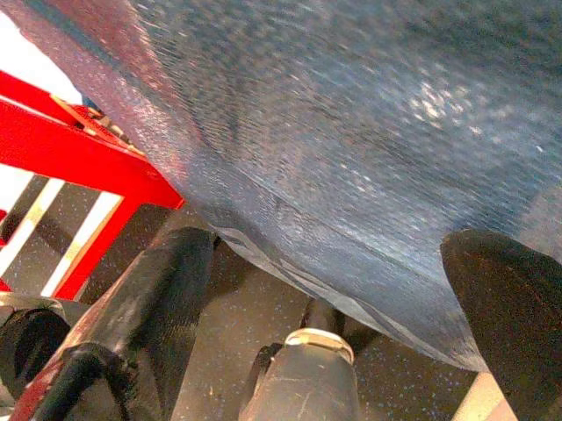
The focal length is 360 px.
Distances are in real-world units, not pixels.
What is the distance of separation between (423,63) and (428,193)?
4.1 centimetres

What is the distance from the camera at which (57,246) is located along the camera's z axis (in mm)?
766

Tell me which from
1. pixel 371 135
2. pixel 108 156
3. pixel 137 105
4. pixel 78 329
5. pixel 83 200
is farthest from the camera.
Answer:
pixel 83 200

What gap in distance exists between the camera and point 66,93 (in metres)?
0.778

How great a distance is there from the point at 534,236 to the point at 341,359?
223mm

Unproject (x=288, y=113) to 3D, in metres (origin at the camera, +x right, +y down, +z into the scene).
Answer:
(0.002, -0.025, 0.095)

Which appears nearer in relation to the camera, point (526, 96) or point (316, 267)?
point (526, 96)

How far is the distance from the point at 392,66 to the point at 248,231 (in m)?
0.188

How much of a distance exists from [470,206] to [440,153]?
0.023 meters

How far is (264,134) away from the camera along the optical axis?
0.112 m

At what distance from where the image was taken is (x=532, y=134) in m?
0.067

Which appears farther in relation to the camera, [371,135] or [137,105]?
[137,105]

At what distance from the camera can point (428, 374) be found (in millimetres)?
595

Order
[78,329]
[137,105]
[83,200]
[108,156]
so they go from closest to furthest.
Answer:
1. [78,329]
2. [137,105]
3. [108,156]
4. [83,200]

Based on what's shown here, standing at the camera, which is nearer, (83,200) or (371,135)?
(371,135)

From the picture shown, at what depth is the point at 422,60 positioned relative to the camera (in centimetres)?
6.4

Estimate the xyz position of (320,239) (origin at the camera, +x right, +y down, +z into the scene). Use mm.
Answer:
(19, 16, 176)

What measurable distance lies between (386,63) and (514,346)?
64 mm

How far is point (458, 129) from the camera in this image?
7.3 centimetres

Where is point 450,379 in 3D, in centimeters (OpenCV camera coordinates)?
(28.2, 28.7, 59.0)

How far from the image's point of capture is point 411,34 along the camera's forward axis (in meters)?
0.062

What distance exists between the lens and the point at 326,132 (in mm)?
93

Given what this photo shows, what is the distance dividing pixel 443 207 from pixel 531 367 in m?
0.043
